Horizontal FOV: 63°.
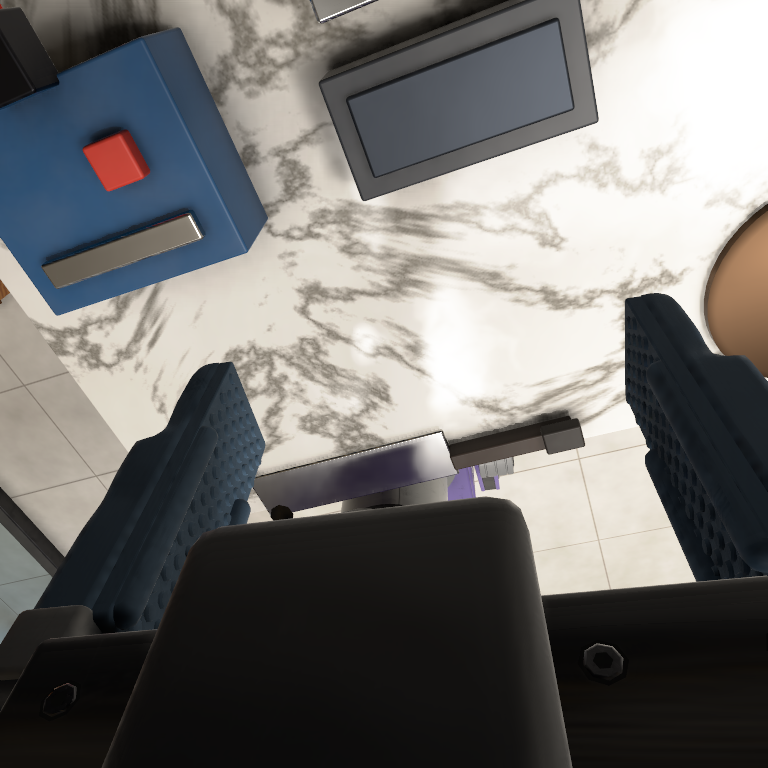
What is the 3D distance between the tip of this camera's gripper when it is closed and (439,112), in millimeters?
235

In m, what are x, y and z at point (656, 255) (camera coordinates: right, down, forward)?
(0.183, -0.086, 0.422)

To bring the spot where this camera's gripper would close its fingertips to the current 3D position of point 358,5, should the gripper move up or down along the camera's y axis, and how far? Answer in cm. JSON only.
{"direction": "up", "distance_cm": 17.9}

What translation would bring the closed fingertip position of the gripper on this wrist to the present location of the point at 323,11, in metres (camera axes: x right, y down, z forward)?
(-0.040, -0.177, 0.143)

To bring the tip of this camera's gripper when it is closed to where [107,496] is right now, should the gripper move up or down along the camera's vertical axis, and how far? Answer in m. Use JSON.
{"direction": "down", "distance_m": 0.023}

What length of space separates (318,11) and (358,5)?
0.064 feet

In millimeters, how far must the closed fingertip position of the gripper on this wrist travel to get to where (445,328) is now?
308

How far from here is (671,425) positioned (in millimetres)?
110

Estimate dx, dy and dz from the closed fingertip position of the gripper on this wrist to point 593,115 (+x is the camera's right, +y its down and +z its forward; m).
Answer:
(0.103, -0.145, 0.185)

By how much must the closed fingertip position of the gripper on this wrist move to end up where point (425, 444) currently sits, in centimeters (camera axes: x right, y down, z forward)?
(2.3, 5.2, 36.1)

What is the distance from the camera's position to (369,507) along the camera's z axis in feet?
2.768

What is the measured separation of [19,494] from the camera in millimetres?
1703

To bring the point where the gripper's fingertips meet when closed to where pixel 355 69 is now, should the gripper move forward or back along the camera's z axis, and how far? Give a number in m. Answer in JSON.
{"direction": "forward", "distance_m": 0.179}

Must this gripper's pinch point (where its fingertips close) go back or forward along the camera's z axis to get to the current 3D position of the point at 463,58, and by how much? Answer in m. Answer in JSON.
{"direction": "forward", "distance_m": 0.168}

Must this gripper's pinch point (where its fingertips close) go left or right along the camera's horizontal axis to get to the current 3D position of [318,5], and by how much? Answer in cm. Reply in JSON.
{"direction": "left", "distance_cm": 4.2}

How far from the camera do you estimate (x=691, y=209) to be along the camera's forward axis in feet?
1.324

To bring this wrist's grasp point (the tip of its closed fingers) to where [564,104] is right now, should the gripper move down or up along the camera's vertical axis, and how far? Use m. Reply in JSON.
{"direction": "up", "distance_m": 0.148}

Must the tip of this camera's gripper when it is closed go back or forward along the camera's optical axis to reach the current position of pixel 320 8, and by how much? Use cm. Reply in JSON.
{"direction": "forward", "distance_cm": 14.3}
